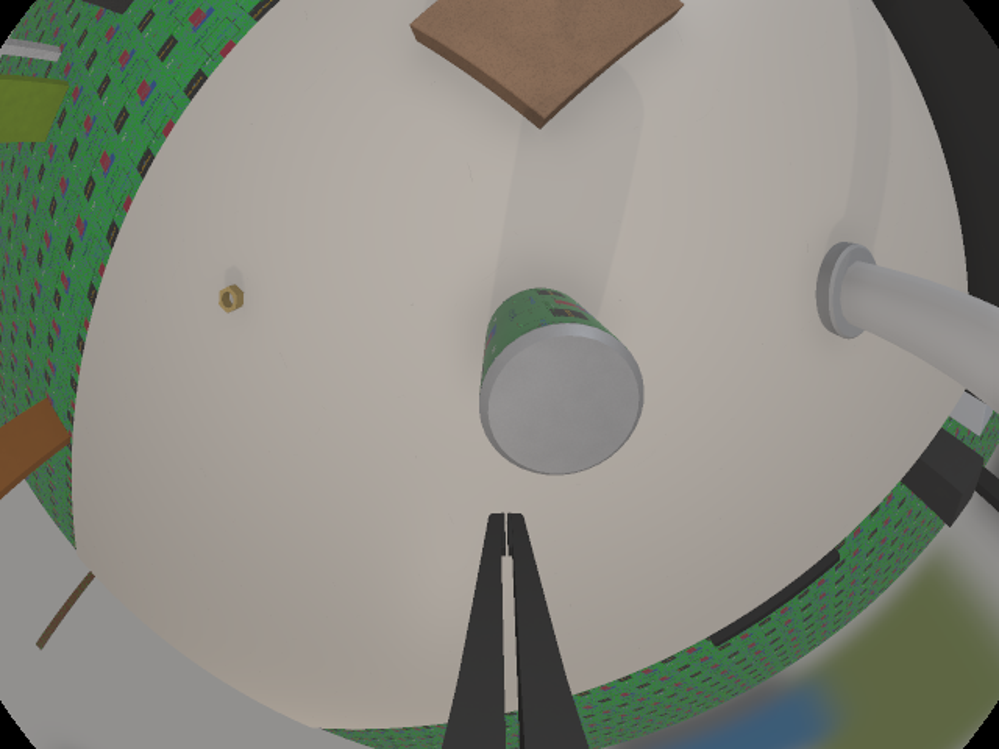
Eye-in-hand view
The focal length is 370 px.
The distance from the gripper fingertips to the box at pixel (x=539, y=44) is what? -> 9.9 in.
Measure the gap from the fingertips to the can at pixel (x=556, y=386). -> About 2.3 in straight-line.
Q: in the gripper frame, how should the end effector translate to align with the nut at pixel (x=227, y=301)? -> 8.6 in to the left and 2.0 in up should do it.
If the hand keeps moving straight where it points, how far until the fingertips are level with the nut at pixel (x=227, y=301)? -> Something like 6.2 in.
